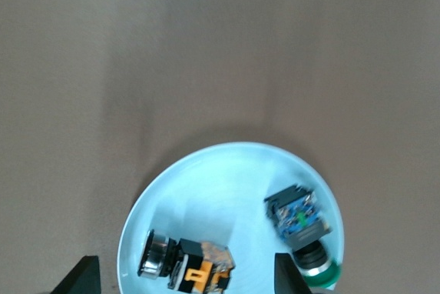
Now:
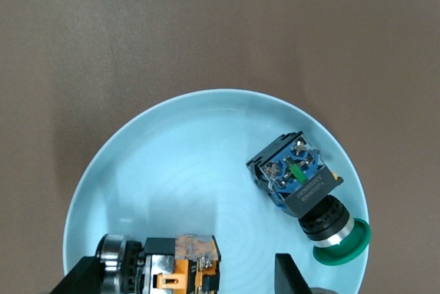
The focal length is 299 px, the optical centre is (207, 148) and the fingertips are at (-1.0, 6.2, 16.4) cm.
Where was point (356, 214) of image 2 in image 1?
[334, 257]
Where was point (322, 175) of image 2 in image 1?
[318, 224]
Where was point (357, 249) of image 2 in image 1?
[328, 282]
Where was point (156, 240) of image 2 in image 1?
[188, 242]
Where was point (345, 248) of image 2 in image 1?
[320, 280]
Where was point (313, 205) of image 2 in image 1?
[306, 244]
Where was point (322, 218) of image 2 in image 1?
[309, 255]
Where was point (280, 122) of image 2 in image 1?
[295, 175]
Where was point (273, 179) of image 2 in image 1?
[284, 220]
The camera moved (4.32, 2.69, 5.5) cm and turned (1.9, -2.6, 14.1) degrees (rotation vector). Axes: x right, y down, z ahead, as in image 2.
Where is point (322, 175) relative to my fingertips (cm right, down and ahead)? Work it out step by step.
Same point in image 1: (318, 224)
Lens distortion: small
Corrected for the turn = (318, 224) rotated by (-1.9, 2.6, -14.1) degrees = (351, 204)
Disparity in x = 351 - 322 = 29 px
Pixels from centre = 351 - 207 = 144 px
Depth = (focal length · move right - pixels from centre · move ahead) / disparity = (299 · 4.32 - 144 · 5.5) / 29 = (1291.68 - 792) / 29 = 499.68 / 29 = 17.2 cm
Right of the camera = (x - centre x) · depth / focal length = (322 - 207) · 17.2 / 299 = 6.6 cm
Down from the camera = (y - centre y) · depth / focal length = (175 - 148) · 17.2 / 299 = 1.6 cm
From the fingertips = (right, down, depth) - fingertips = (6.6, 1.6, 17.2) - (-1.0, 6.2, 16.4) = (7.6, -4.6, 0.8) cm
Between the fingers? no
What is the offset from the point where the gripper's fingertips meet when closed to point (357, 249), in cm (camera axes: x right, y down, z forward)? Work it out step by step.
Same point in image 1: (328, 282)
Lens distortion: small
Corrected for the turn = (328, 282) rotated by (-1.9, 2.6, -14.1) degrees = (377, 260)
Disparity in x = 377 - 357 = 20 px
Pixels from centre = 377 - 207 = 170 px
Depth = (focal length · move right - pixels from centre · move ahead) / disparity = (299 · 4.32 - 170 · 5.5) / 20 = (1291.68 - 935) / 20 = 356.68 / 20 = 17.8 cm
Right of the camera = (x - centre x) · depth / focal length = (357 - 207) · 17.8 / 299 = 8.9 cm
Down from the camera = (y - centre y) · depth / focal length = (249 - 148) · 17.8 / 299 = 6.0 cm
From the fingertips = (right, down, depth) - fingertips = (8.9, 6.0, 17.8) - (-1.0, 6.2, 16.4) = (9.9, -0.2, 1.4) cm
Between the fingers? no
